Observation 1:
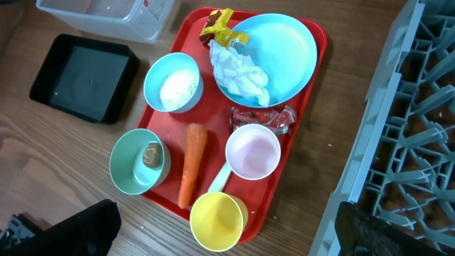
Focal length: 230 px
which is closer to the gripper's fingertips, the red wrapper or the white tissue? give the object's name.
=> the red wrapper
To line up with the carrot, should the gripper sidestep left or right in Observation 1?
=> left
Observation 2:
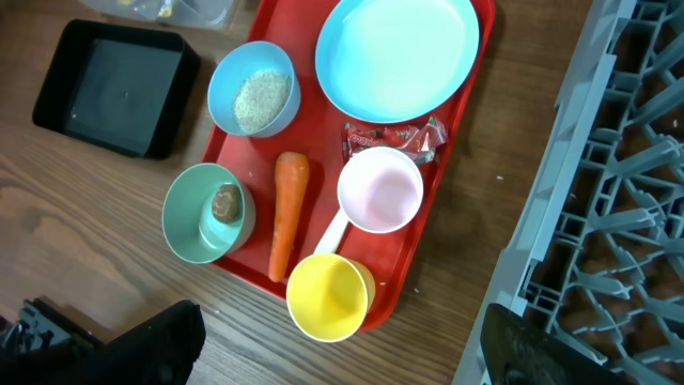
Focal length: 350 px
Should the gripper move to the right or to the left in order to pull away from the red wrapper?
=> left
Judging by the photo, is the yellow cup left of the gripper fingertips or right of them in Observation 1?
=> left
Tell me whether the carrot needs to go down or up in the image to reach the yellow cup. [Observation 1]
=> down
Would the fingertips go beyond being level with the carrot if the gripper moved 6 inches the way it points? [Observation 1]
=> no
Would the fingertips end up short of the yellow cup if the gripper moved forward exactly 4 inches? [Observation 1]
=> yes
